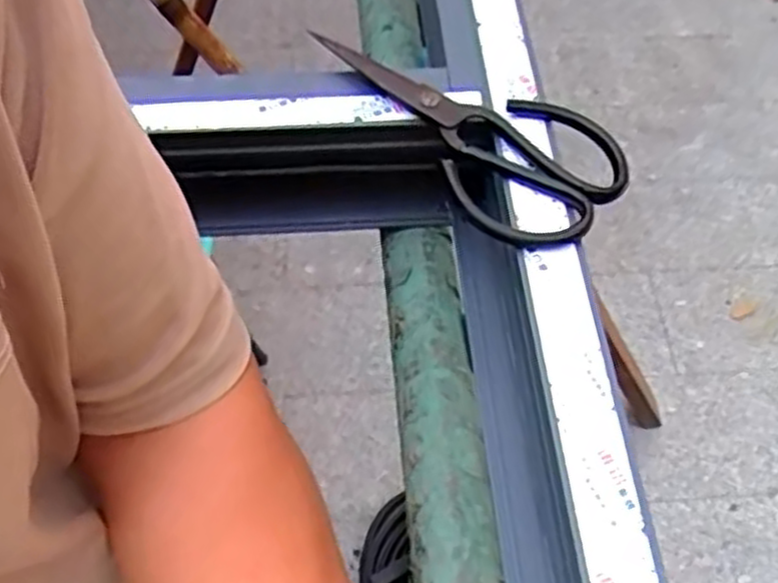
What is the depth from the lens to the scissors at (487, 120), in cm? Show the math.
Opposite edges: (329, 51), (614, 140)
Physical size parallel to the image plane ≈ 18.6 cm
Size in the image = √((614 - 329)² + (140 - 51)²) = 299 px
Focal length ≈ 770 px
Depth = focal length × physical size / size in the image = 770 × 18.6 / 299 = 47.9 cm
